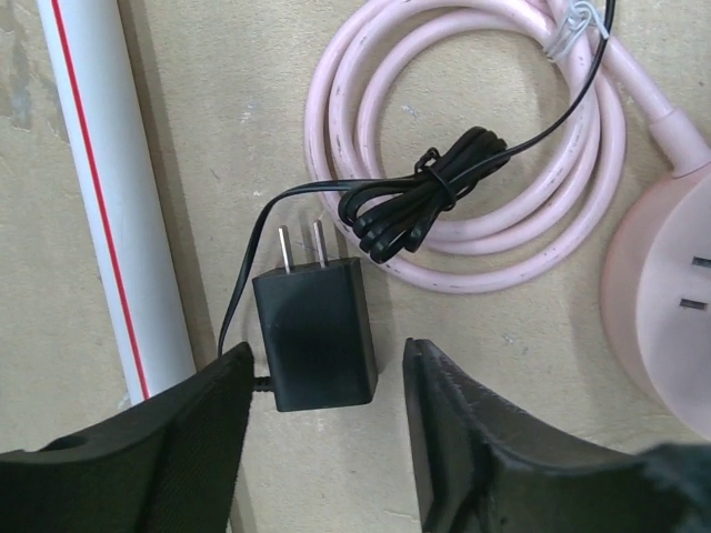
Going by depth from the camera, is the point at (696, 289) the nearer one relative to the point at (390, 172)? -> yes
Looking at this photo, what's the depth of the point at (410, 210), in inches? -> The camera is 5.6 in from the point at (410, 210).
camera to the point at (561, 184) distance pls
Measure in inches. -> Looks like 6.3 in.
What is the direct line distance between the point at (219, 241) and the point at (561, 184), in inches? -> Around 5.0 in.
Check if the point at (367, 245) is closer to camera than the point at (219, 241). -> yes
